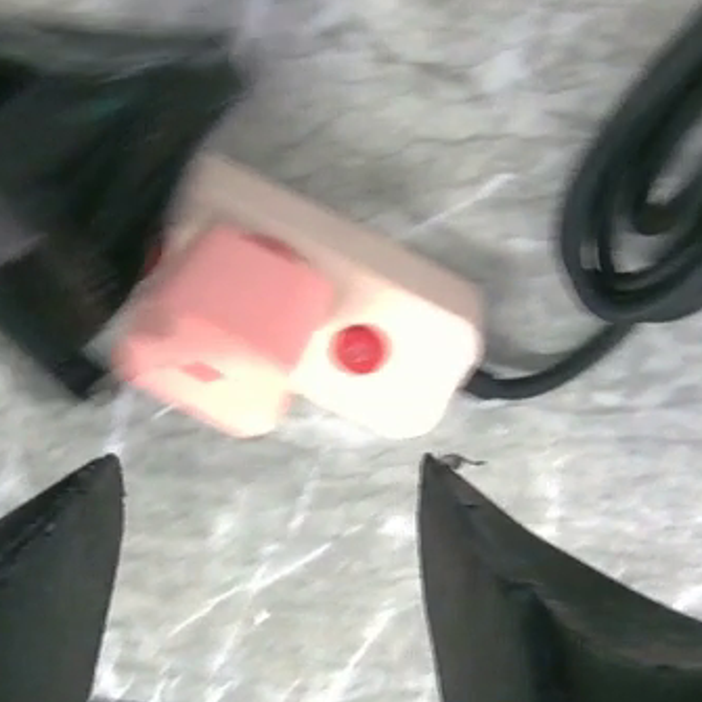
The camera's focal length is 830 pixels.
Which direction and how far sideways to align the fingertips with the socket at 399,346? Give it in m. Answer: 0.035 metres to the right.
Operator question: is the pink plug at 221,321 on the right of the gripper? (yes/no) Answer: No.
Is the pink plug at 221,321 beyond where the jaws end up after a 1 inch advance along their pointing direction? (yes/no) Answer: Yes.
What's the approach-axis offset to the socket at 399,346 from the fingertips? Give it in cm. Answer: 8.2 centimetres.
